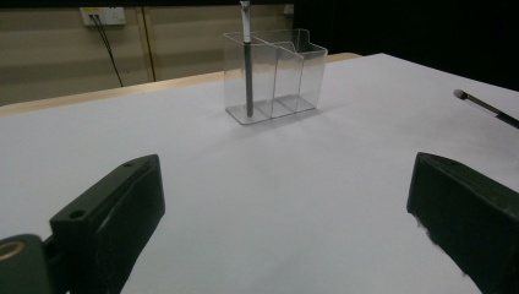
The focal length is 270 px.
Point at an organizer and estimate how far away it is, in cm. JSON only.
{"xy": [289, 59], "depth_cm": 31.8}
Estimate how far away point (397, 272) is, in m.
0.182
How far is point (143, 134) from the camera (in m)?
0.310
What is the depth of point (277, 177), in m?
0.259
